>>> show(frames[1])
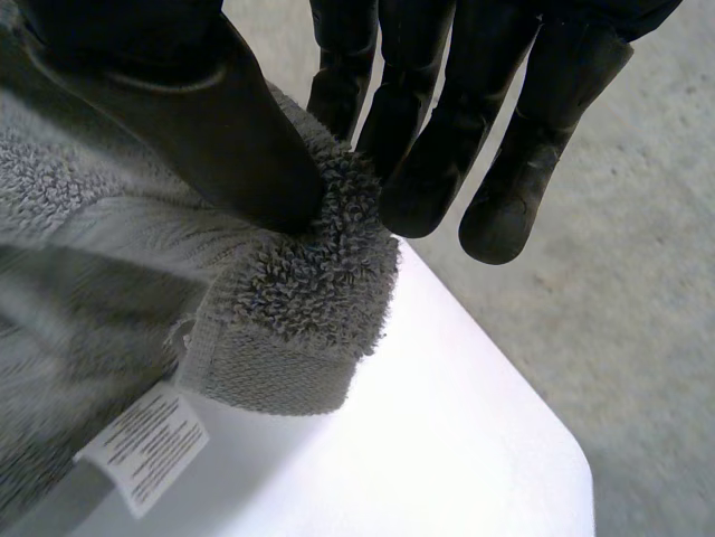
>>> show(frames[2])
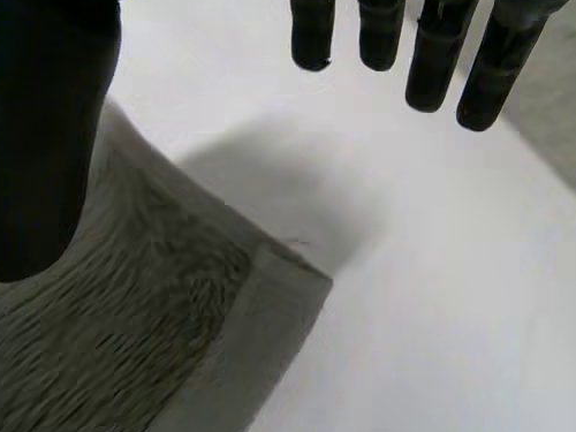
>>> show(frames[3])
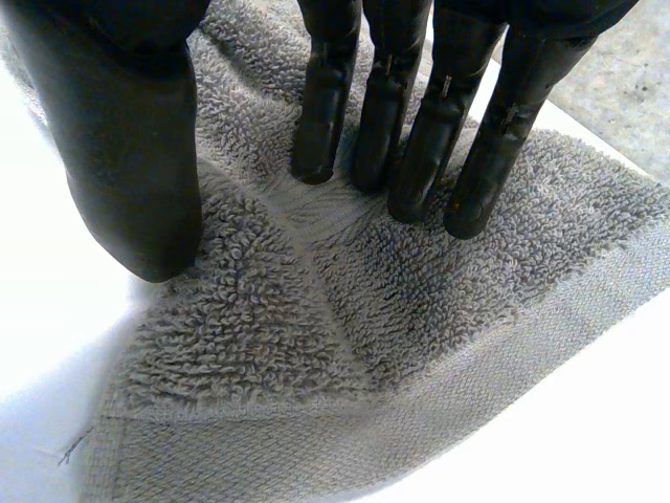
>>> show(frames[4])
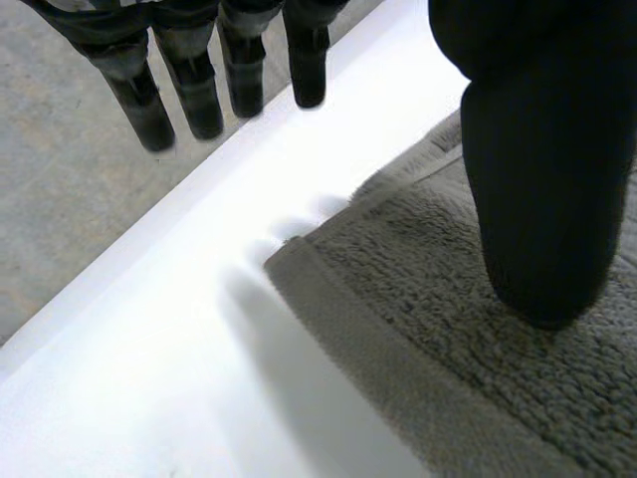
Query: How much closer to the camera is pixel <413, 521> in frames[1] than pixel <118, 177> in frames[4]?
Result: 20 centimetres
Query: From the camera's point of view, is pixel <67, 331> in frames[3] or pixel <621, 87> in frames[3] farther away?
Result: pixel <621, 87> in frames[3]
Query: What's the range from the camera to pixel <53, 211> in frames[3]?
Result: 30 centimetres
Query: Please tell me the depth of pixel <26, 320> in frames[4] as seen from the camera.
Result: 50 centimetres
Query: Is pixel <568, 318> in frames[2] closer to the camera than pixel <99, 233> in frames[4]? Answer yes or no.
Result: yes
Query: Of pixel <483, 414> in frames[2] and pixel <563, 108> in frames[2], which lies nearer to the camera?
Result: pixel <483, 414> in frames[2]
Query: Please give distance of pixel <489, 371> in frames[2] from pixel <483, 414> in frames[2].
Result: 3 centimetres
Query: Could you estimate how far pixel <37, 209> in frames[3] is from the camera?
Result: 30 centimetres
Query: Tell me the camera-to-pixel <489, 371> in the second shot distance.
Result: 25 centimetres
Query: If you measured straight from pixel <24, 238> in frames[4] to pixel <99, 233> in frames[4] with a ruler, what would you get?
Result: 8 centimetres
